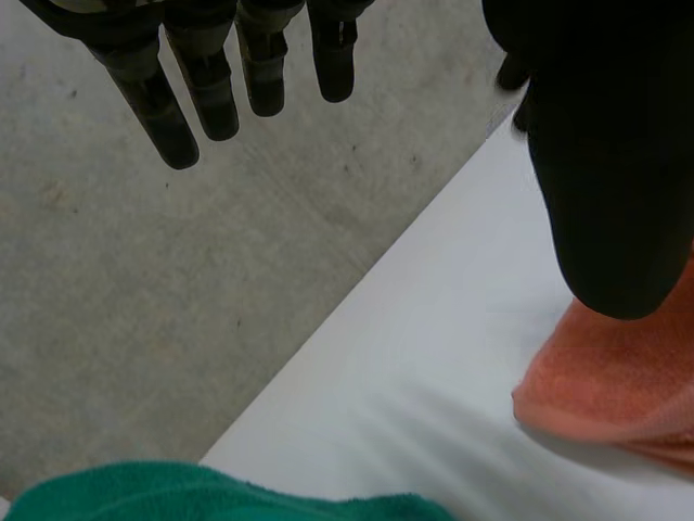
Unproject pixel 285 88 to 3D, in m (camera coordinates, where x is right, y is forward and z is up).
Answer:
(-0.101, 0.686, 0.284)

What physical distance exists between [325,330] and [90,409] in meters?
0.349

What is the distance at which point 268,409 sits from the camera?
603 millimetres

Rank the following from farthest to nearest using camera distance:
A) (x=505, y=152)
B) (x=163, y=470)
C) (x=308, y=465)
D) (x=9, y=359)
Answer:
(x=505, y=152), (x=9, y=359), (x=308, y=465), (x=163, y=470)

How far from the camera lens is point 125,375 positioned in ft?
1.979

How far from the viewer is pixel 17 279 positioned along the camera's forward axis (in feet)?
1.821

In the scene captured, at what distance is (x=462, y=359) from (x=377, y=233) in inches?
15.64

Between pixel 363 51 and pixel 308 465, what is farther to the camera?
pixel 363 51

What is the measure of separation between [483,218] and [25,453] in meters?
0.681

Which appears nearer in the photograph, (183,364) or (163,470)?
(163,470)

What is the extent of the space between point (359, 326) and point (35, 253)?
445 millimetres

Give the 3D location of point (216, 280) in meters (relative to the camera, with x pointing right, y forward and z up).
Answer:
(-0.201, 0.648, -0.025)

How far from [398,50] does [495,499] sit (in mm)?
725

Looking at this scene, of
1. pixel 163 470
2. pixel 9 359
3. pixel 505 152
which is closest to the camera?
pixel 163 470

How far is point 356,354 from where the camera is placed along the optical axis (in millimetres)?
537

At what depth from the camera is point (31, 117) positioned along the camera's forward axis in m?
0.559

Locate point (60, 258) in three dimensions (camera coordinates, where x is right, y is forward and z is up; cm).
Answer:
(-39.1, 57.3, 0.7)

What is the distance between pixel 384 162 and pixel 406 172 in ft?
0.151

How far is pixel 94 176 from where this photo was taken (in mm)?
587

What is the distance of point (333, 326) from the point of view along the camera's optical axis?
66.3 cm

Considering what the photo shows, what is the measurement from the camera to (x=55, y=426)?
1.879ft

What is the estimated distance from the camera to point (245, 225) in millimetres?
664

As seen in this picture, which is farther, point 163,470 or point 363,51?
point 363,51
